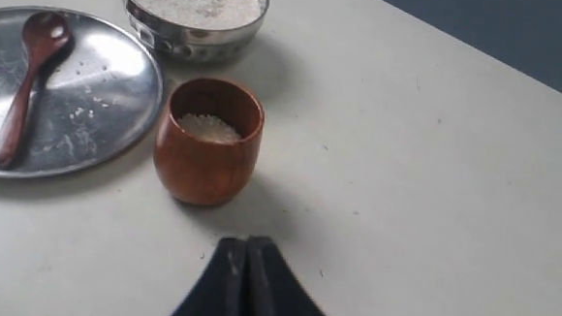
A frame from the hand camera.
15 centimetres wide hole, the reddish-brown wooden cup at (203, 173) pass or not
Yep.
